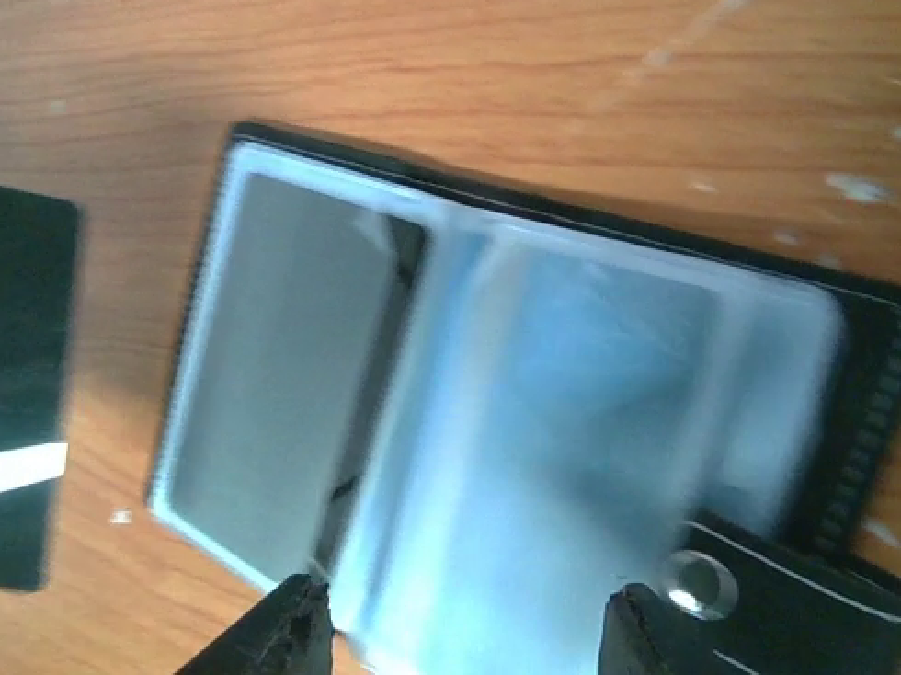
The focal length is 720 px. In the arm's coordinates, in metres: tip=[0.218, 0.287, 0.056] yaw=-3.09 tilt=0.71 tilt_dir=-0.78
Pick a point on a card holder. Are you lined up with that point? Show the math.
Card holder: at (466, 398)
Spot straight below the gripper: (565, 562)
Gap right in the picture ~ -0.020 m
Gap up in the picture ~ 0.027 m
Picture right, in the arm's axes = (cos(yaw), sin(yaw)) = (cos(-3.09), sin(-3.09)) = (-0.999, -0.052)
Picture up, in the arm's axes = (-sin(yaw), cos(yaw)) = (0.052, -0.999)
Move = gap right * picture right + gap up * picture up = -0.020 * (-0.999, -0.052) + 0.027 * (0.052, -0.999) = (0.021, -0.026) m
Goal = tip + move = (0.218, 0.287) + (0.021, -0.026) = (0.239, 0.261) m
Distance to move = sqrt(0.021**2 + (-0.026)**2) = 0.033 m
Lined up (within 0.02 m)? 0.033 >= 0.02, so no
